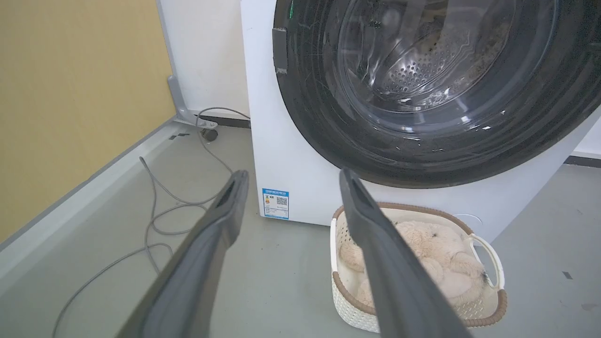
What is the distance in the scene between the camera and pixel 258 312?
49.2cm

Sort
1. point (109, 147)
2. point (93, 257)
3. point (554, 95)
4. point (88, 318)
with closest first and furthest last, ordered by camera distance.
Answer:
point (554, 95)
point (88, 318)
point (93, 257)
point (109, 147)

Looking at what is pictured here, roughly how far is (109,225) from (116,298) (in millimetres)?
250

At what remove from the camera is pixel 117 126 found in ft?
2.530

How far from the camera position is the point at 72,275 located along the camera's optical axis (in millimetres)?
539

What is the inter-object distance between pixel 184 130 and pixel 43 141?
0.560m

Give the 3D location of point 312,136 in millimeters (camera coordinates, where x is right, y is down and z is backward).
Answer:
(25, -48, -431)

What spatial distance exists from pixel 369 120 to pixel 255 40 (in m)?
0.245

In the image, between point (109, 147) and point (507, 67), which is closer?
point (507, 67)

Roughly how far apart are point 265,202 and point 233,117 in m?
0.634

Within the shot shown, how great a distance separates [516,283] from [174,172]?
1.086 metres

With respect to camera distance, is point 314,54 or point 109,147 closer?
point 314,54

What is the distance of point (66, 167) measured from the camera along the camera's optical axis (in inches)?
24.93

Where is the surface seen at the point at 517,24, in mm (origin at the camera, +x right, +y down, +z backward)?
(340, -215, -336)

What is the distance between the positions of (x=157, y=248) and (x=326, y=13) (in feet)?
2.209

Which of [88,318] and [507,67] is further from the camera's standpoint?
[88,318]

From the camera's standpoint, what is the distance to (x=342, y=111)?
0.417 metres

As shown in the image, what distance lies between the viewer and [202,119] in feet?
3.719

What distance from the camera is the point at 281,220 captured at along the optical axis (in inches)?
27.17

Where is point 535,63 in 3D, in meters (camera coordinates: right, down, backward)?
(0.368, -0.155, -0.336)

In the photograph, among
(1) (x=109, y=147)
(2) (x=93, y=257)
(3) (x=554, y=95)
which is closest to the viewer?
(3) (x=554, y=95)

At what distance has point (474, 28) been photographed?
0.355 m

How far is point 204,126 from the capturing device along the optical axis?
104.7 cm
